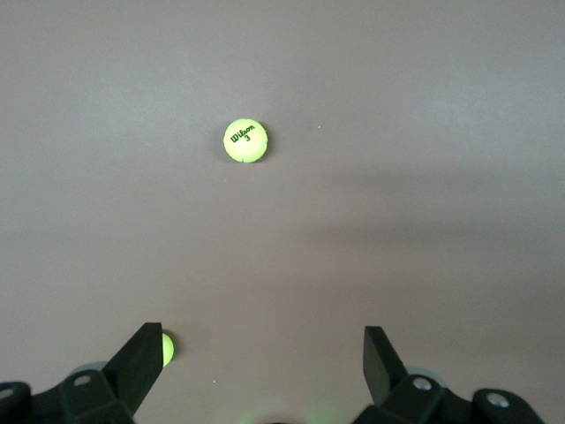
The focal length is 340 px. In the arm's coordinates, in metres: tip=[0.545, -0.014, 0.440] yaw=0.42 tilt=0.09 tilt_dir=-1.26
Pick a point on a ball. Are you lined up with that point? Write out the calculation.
Ball: pixel (245, 134)
Going straight down, the gripper lands at: (281, 206)
Error right in the image ≈ -0.051 m
Error up in the image ≈ 0.121 m
Image right, in the arm's axes = (cos(yaw), sin(yaw)) = (cos(0.42), sin(0.42)) = (0.913, 0.408)
Image up, in the arm's axes = (-sin(yaw), cos(yaw)) = (-0.408, 0.913)
Move = error right * image right + error up * image up = -0.051 * (0.913, 0.408) + 0.121 * (-0.408, 0.913) = (-0.096, 0.090) m
New position = tip + move = (0.545, -0.014) + (-0.096, 0.090) = (0.449, 0.076) m
Distance to move = sqrt((-0.096)^2 + 0.090^2) = 0.132 m
Lined up (within 0.02 m)? 0.132 >= 0.02, so no
